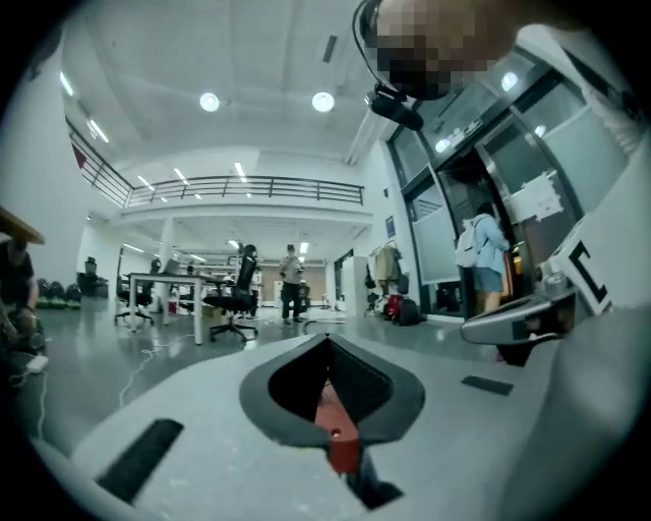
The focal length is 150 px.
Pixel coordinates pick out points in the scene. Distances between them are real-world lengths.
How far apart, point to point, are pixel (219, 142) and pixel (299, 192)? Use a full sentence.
The vector from pixel (219, 142) to pixel (299, 192) has a length of 3.4 metres.
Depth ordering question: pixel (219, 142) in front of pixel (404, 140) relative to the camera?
no
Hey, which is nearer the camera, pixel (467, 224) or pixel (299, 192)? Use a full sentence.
Checking pixel (467, 224) against pixel (299, 192), the one with less depth is pixel (467, 224).
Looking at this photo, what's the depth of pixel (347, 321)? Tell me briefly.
In camera coordinates, pixel (347, 321) has a depth of 3.0 metres.
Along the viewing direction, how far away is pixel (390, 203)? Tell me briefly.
Measured from the camera, pixel (390, 203) is 3.2 metres away.
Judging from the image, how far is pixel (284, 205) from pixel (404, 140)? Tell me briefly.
Pixel (284, 205) and pixel (404, 140) sit about 3.4 metres from each other.
